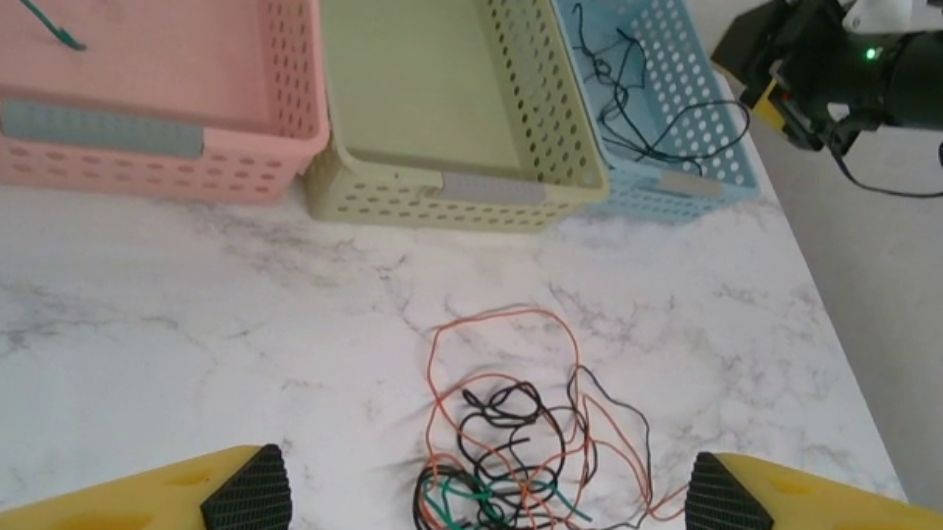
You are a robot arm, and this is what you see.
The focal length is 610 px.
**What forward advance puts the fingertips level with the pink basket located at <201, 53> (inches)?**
14.1 in in the pointing direction.

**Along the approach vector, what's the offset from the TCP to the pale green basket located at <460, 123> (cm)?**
Still 44.6 cm.

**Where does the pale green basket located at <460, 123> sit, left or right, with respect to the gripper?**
The pale green basket located at <460, 123>? left.

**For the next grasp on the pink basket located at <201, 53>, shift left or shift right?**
Left.

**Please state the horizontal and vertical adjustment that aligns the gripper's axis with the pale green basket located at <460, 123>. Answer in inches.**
Move 1.1 in left and 2.0 in down.

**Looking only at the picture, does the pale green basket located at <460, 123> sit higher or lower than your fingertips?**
In the picture, the pale green basket located at <460, 123> appears higher than the fingertips.

